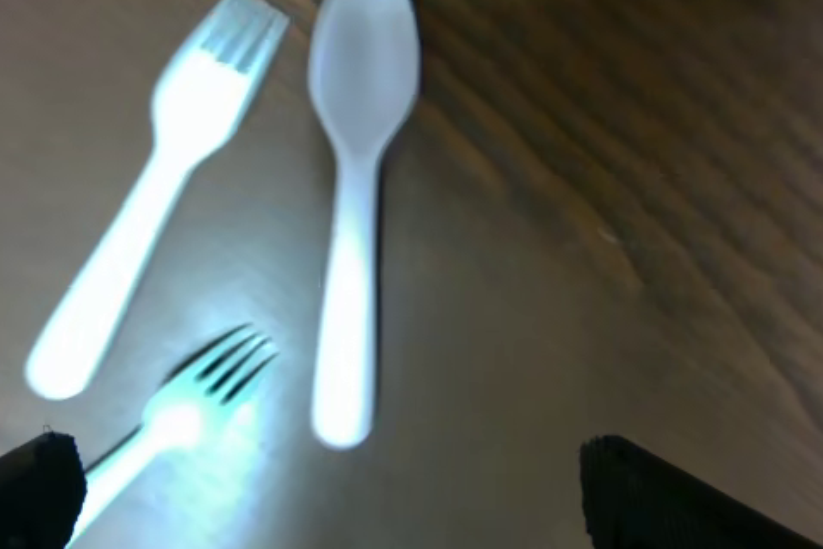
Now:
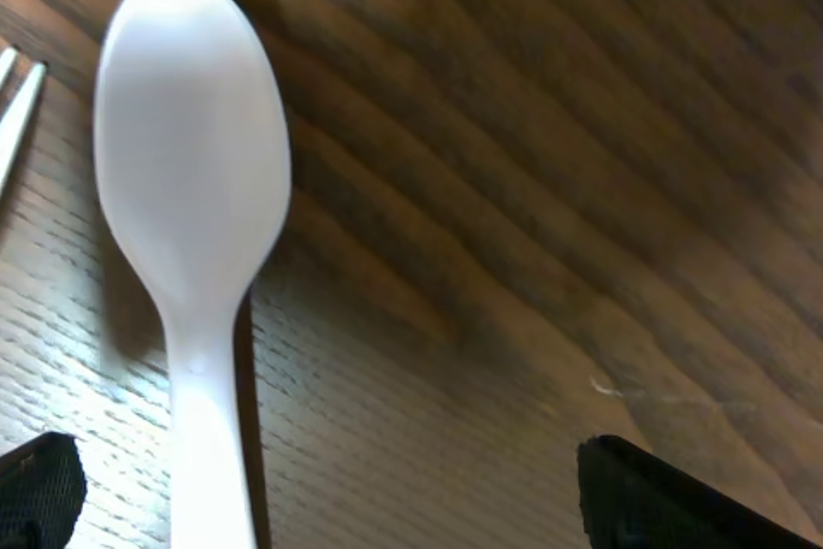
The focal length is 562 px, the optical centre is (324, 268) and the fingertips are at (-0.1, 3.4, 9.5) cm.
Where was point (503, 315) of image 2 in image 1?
[541, 180]
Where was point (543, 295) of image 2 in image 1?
[567, 167]
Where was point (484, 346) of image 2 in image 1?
[529, 200]
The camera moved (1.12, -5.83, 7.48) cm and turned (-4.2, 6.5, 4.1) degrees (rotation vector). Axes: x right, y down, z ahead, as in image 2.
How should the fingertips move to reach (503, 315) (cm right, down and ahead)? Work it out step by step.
In image 1: (541, 180)
Lens distortion: small
Without the rotation = (541, 180) rotated by (4.2, -6.5, -4.1) degrees = (465, 128)
Disparity in y = 128 - 315 = -187 px
Pixels from centre = 128 - 268 = -140 px
Depth = (focal length * move down - pixels from centre * move ahead) / disparity = (562 * (-5.83) - (-140) * 7.48) / (-187) = (-3276.46 - (-1047.2)) / (-187) = -2229.26 / (-187) = 11.9 cm
Right of the camera = (x - centre x) * depth / focal length = (503 - 324) * 11.9 / 562 = 3.8 cm
Down from the camera = (y - centre y) * depth / focal length = (315 - 268) * 11.9 / 562 = 1.0 cm
Offset = (right, down, depth) - fingertips = (3.8, 1.0, 11.9) - (-0.1, 3.4, 9.5) = (3.9, -2.4, 2.4) cm
If I closed now, would that point be between the fingertips? no
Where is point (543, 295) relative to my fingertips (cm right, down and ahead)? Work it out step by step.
In image 1: (567, 167)
Lens distortion: small
Without the rotation = (567, 167) rotated by (4.2, -6.5, -4.1) degrees = (489, 114)
Disparity in y = 114 - 295 = -181 px
Pixels from centre = 114 - 268 = -154 px
Depth = (focal length * move down - pixels from centre * move ahead) / disparity = (562 * (-5.83) - (-154) * 7.48) / (-181) = (-3276.46 - (-1151.92)) / (-181) = -2124.54 / (-181) = 11.7 cm
Right of the camera = (x - centre x) * depth / focal length = (543 - 324) * 11.7 / 562 = 4.6 cm
Down from the camera = (y - centre y) * depth / focal length = (295 - 268) * 11.7 / 562 = 0.6 cm
Offset = (right, down, depth) - fingertips = (4.6, 0.6, 11.7) - (-0.1, 3.4, 9.5) = (4.7, -2.8, 2.2) cm
If I closed now, would that point be between the fingertips? no
